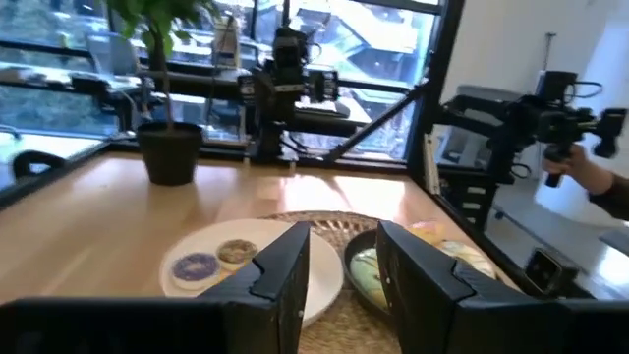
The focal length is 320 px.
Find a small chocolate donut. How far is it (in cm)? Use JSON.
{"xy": [198, 265], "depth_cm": 32.3}
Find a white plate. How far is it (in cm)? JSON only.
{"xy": [254, 230], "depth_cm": 41.5}
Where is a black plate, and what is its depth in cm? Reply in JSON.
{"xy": [364, 242], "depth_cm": 40.2}
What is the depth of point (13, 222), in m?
0.39
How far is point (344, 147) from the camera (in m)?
0.75
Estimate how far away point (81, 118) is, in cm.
285.9
